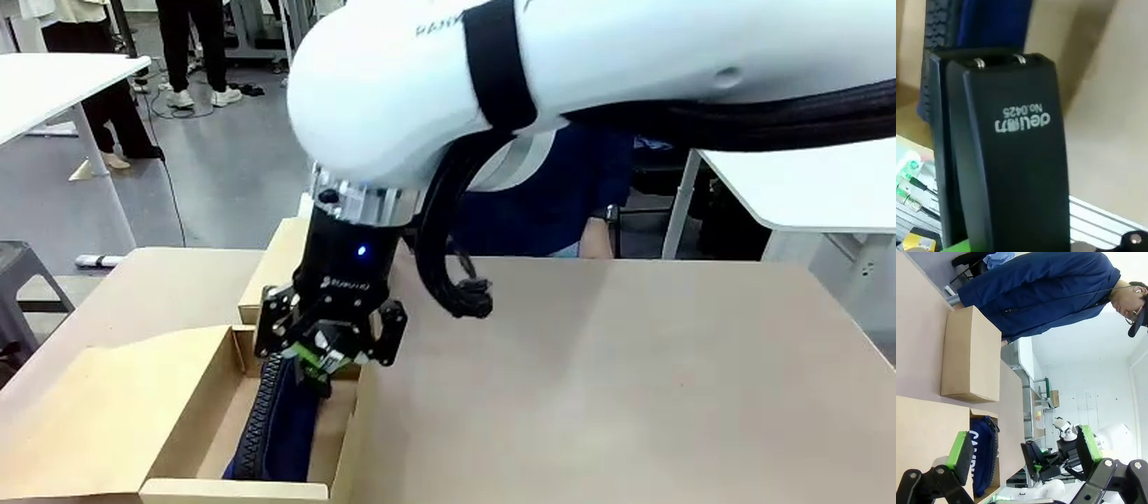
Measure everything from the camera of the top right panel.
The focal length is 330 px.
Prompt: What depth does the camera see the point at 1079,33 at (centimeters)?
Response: Somewhere near 26.4 centimeters.

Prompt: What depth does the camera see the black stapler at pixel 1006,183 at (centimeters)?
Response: Somewhere near 9.1 centimeters.

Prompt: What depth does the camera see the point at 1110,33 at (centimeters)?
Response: Somewhere near 25.7 centimeters.

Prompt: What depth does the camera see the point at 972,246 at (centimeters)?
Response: Somewhere near 10.4 centimeters.

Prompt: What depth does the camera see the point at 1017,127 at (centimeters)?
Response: Somewhere near 9.1 centimeters.

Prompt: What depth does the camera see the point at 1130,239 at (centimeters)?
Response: Somewhere near 11.6 centimeters.

